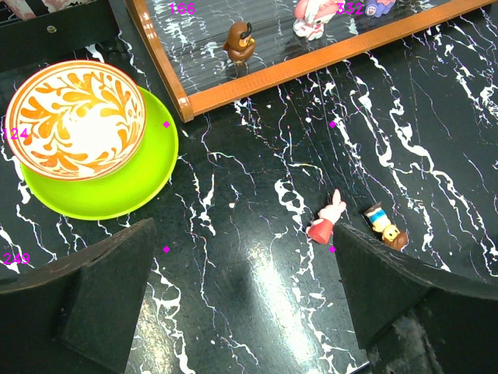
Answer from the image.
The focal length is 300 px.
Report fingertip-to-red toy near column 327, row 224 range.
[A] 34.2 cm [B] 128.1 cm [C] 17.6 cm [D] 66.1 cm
C
